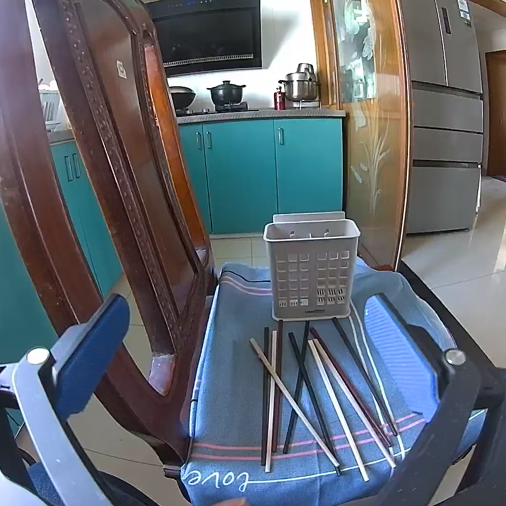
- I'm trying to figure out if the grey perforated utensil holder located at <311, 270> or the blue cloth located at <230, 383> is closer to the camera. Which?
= blue cloth
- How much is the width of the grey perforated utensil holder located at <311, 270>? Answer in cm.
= 13.1
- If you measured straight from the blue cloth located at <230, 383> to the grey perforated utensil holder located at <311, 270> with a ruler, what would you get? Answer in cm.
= 20.2
